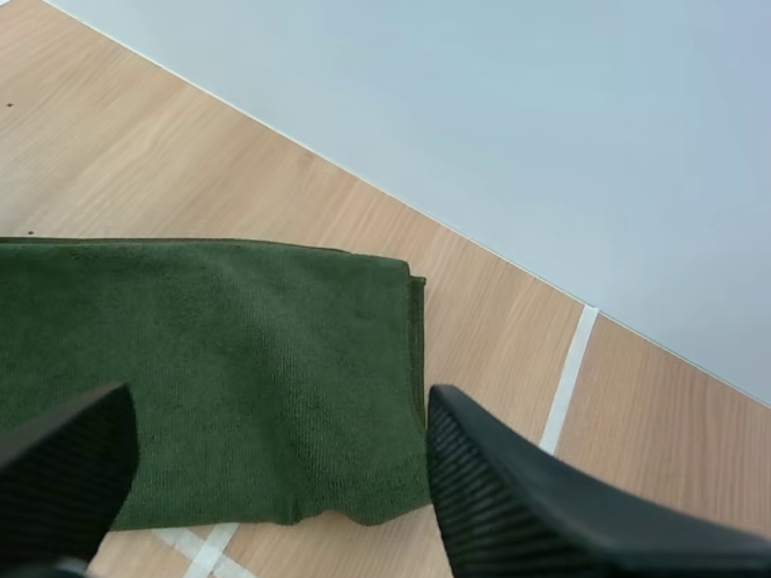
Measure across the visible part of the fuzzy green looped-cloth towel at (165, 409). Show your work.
Physical size ≈ 18.3 cm
Endpoints: (165, 241), (165, 525)
Apparent size = 525 - 241 = 284 px
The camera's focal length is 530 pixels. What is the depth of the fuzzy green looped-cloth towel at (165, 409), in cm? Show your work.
Depth = focal length × physical size / apparent size = 530 × 18.3 / 284 = 34.2 cm
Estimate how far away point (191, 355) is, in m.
0.34
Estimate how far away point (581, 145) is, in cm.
33.3
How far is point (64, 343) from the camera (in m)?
0.33
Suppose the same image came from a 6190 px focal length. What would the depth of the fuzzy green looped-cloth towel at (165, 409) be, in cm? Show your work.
Depth = focal length × physical size / apparent size = 6190 × 18.3 / 284 = 398.9 cm
